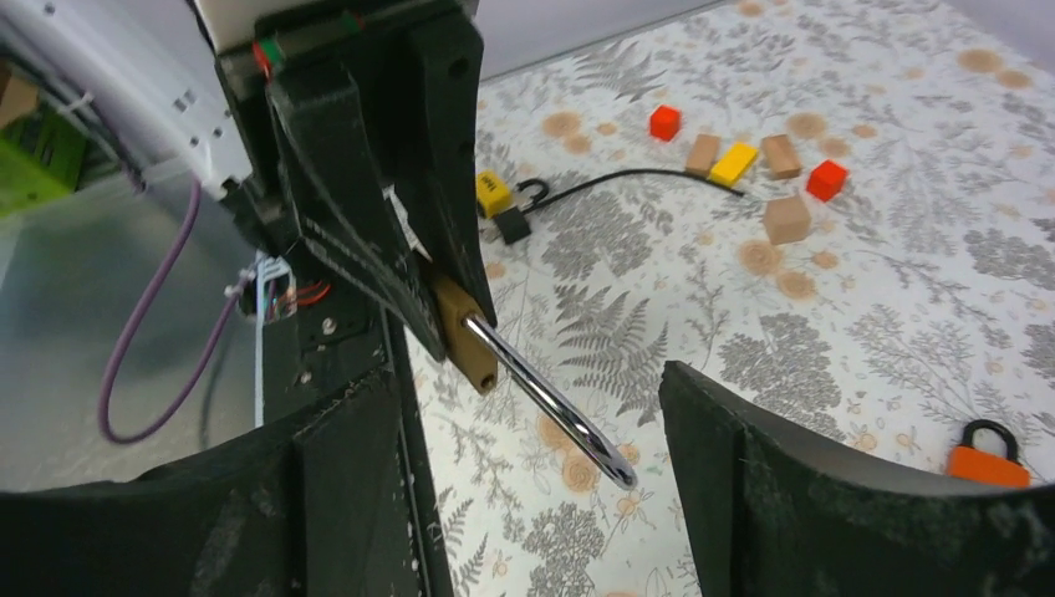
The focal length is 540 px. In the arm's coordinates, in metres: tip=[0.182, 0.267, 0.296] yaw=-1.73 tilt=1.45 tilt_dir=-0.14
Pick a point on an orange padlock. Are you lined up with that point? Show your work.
Orange padlock: pixel (975, 465)
Going straight down, the gripper lands at: (605, 545)
Offset right in the image ≈ 0.252 m
Offset up in the image ≈ 0.037 m
Image right, in the arm's axes = (cos(yaw), sin(yaw)) = (cos(-1.73), sin(-1.73)) = (-0.159, -0.987)
Image up, in the arm's axes = (-sin(yaw), cos(yaw)) = (0.987, -0.159)
Move = offset right * image right + offset up * image up = 0.252 * (-0.159, -0.987) + 0.037 * (0.987, -0.159) = (-0.004, -0.255) m
Goal = tip + move = (0.182, 0.267) + (-0.004, -0.255) = (0.178, 0.012) m
Length of the move = sqrt((-0.004)^2 + (-0.255)^2) = 0.255 m
Lined up (within 0.02 m)? 0.255 >= 0.02, so no
